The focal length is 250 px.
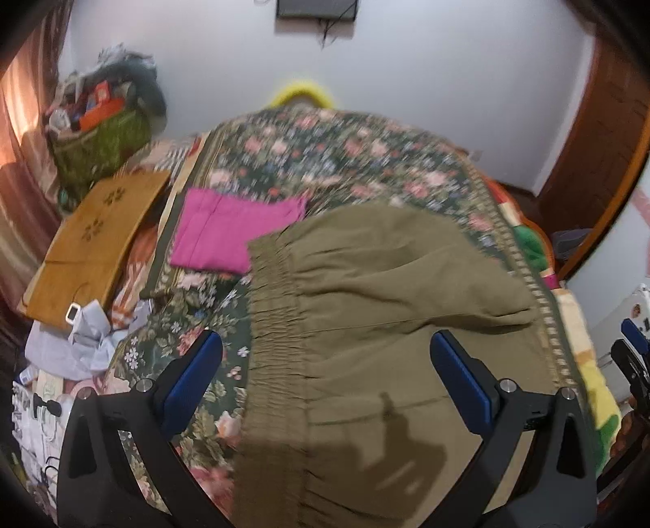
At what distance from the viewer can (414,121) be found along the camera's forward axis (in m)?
1.333

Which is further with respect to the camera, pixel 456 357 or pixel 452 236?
pixel 452 236

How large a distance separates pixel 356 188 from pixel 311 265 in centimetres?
20.9

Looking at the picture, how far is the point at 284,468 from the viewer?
0.129m

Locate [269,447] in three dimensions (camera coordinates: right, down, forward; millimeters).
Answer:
(-41, 135, 141)

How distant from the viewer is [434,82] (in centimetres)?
111.0

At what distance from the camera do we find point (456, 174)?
1.748 feet

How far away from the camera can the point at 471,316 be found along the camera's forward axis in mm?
251

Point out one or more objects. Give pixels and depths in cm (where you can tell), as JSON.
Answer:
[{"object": "green basket", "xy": [97, 142]}, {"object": "folded pink cloth", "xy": [228, 231], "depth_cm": 41.6}, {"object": "elastic waistband", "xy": [272, 325], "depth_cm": 23.4}, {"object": "floral bedspread", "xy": [325, 162], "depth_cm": 58.6}, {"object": "wooden lap tray", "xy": [97, 235]}]

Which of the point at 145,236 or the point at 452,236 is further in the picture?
the point at 145,236

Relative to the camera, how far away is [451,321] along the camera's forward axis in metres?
0.253

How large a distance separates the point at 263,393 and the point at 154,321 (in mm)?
213

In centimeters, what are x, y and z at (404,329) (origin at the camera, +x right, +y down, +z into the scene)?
(8.0, 6.9, 24.0)

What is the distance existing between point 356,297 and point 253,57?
1418 millimetres

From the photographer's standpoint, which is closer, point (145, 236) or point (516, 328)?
point (516, 328)

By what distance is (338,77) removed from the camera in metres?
1.114

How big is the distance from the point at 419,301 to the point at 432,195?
1.138ft

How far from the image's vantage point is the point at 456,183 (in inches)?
20.43
